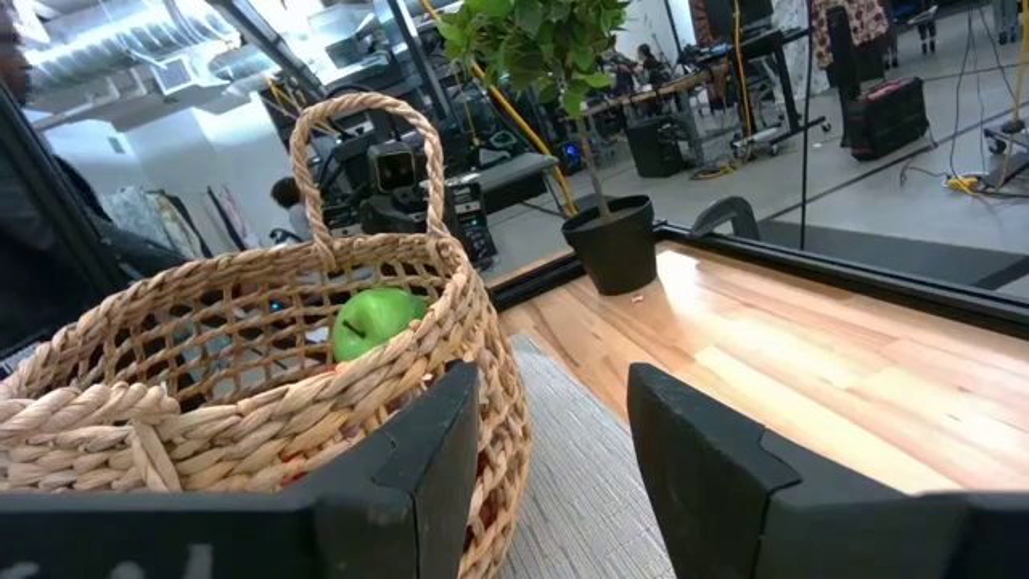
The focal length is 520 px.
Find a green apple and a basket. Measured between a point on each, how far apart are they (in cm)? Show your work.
Green apple: at (380, 311), depth ~ 38.7 cm
Basket: at (158, 399), depth ~ 16.9 cm
Offset in the image plane ~ 2.7 cm
Depth offset = 38.7 - 16.9 = 21.8 cm
Distance = sqrt(offset in the image plane**2 + depth offset**2) = sqrt(2.7**2 + 21.8**2) = 22.0 cm
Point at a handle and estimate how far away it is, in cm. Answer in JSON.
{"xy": [351, 103], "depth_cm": 38.4}
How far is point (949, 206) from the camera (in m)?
2.539
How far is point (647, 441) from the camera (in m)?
0.096
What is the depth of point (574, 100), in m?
0.604
